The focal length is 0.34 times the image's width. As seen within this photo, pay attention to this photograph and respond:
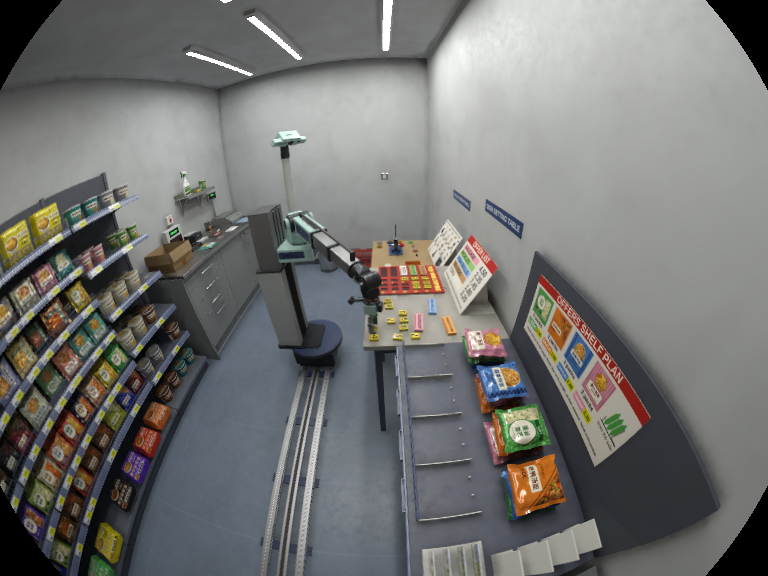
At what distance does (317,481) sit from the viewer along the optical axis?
3.982ft

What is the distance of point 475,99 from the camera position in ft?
3.963

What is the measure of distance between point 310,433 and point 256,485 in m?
0.531

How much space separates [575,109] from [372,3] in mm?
1662

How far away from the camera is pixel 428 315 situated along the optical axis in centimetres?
124.6

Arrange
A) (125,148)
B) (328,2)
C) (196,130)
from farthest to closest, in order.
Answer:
(196,130)
(125,148)
(328,2)

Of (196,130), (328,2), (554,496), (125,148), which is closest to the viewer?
(554,496)

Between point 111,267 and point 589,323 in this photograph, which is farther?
point 111,267

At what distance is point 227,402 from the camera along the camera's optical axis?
5.478 feet

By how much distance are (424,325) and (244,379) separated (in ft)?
5.405

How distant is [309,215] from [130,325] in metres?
1.530

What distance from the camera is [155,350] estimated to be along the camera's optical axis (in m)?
1.386

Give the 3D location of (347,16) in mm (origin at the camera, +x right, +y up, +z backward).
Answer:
(-277, 2063, -1187)

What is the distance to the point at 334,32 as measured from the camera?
1.455 m

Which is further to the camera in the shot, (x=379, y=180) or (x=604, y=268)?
(x=379, y=180)

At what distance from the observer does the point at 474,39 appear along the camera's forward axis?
0.972 metres

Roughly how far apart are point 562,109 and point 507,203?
549mm

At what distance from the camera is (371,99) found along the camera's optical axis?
2.519 metres

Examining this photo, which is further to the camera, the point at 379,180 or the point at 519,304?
the point at 379,180

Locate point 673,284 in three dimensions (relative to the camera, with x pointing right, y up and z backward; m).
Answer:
(0.573, 0.007, -0.283)

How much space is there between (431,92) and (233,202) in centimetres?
295.2

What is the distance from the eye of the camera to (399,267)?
1.656 metres

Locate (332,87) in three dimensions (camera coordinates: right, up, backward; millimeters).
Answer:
(-613, 2388, -2416)
